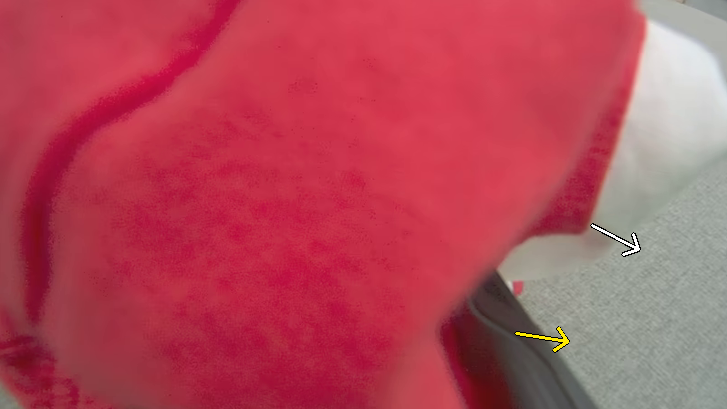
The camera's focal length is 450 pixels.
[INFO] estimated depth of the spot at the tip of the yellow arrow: 17.2 cm
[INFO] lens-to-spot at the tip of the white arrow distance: 21.9 cm
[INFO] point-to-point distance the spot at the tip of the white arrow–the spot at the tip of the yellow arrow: 7.8 cm
